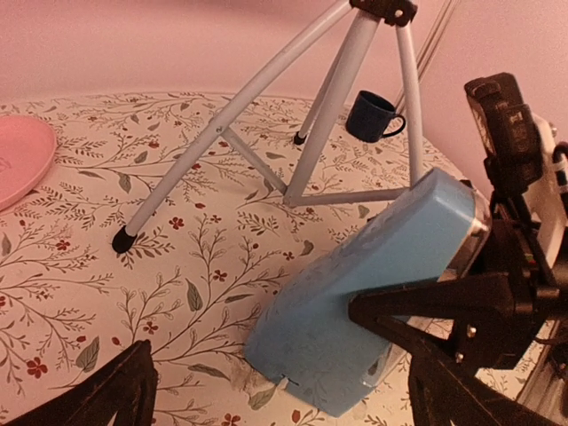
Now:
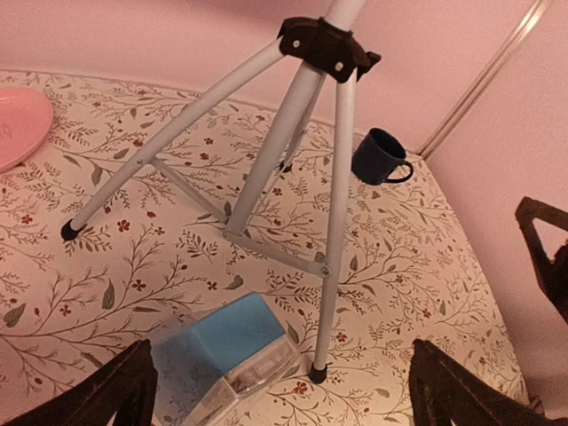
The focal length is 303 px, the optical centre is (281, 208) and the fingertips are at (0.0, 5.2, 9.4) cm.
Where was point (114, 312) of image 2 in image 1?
[207, 311]
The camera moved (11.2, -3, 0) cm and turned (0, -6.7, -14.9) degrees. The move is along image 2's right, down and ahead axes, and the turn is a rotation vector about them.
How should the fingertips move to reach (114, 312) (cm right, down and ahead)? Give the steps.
In image 1: (207, 311)
Lens distortion: too large to triangulate
Estimated depth ≈ 26.6 cm
Right of the camera ≈ -17.0 cm
Down from the camera ≈ 10.7 cm
Offset = (right, down, depth) - fingertips = (-17.0, 10.7, 26.6) - (0.0, 5.2, 9.4) = (-17.0, 5.5, 17.2) cm
If I closed now, would that point be between the fingertips? no
